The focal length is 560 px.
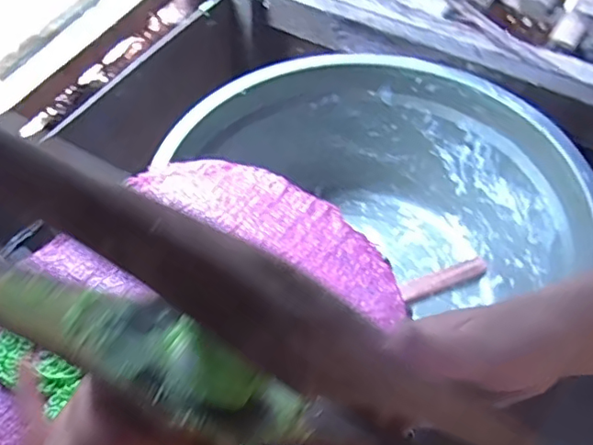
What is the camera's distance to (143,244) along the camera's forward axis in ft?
0.545

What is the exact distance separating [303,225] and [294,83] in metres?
0.216

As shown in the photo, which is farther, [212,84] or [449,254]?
[212,84]

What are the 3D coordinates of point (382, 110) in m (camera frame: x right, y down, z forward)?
(0.094, -0.123, 0.693)

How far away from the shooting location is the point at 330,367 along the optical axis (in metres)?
0.195

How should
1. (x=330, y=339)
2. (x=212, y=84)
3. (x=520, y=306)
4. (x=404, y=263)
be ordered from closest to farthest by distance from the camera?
1. (x=330, y=339)
2. (x=520, y=306)
3. (x=404, y=263)
4. (x=212, y=84)

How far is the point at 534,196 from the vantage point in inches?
24.11

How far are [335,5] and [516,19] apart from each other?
0.283m

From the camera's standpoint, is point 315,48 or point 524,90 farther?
point 315,48

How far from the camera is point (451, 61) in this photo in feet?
2.153

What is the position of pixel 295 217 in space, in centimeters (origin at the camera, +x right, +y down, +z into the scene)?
(-0.4, -0.1, 51.8)

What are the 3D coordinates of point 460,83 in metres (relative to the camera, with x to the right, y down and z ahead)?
(0.167, -0.140, 0.645)

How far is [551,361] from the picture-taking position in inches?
10.69

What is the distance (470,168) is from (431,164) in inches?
1.90

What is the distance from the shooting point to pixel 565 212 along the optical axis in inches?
22.23

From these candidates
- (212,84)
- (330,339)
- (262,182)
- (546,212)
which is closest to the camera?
(330,339)

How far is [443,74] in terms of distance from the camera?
650mm

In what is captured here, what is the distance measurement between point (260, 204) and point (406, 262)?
0.833 feet

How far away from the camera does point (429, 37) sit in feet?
2.197

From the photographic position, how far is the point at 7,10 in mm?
926

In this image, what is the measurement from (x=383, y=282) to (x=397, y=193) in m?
0.301

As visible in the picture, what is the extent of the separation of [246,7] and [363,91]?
0.193 meters

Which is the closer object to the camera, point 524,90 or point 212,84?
point 524,90
